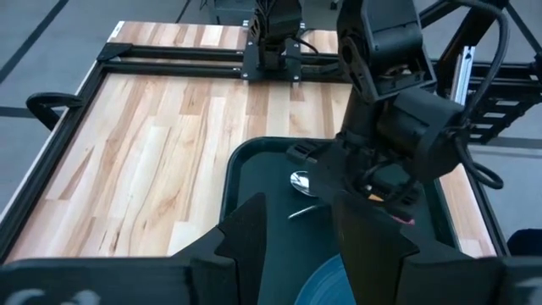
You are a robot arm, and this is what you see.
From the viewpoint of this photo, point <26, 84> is 1817 mm away.
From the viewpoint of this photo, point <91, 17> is 2246 mm away.
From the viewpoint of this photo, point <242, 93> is 581 mm away.
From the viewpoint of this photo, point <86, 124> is 528 mm away.
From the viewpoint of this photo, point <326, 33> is 700 mm away.
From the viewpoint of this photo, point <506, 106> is 620 mm away.
